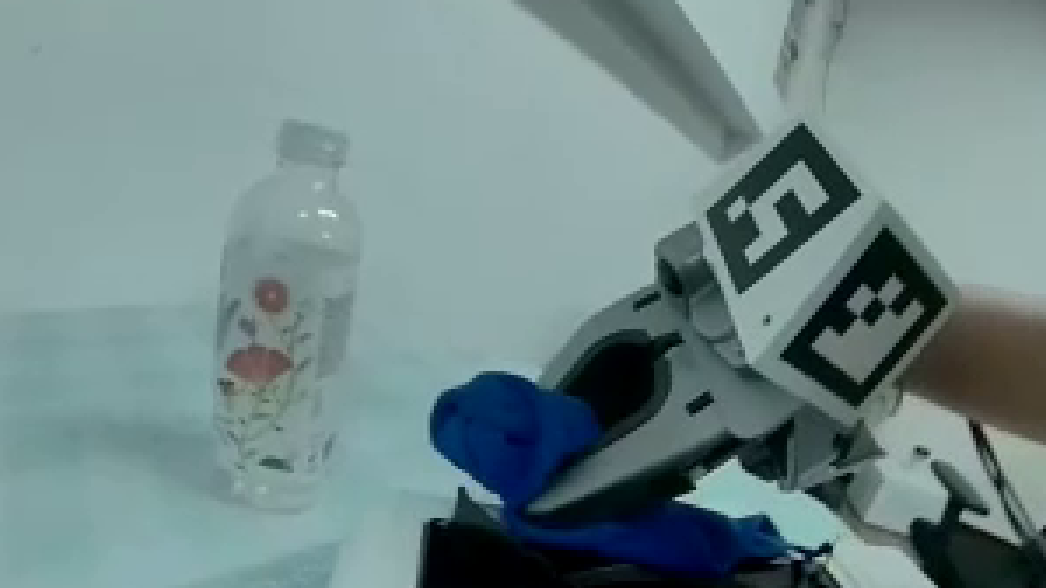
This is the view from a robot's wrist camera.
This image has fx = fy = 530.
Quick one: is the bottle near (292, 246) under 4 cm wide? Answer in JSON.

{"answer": false}

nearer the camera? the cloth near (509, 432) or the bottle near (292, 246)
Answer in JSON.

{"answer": "cloth"}

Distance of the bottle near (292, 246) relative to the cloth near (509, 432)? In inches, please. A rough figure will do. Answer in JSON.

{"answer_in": 6}

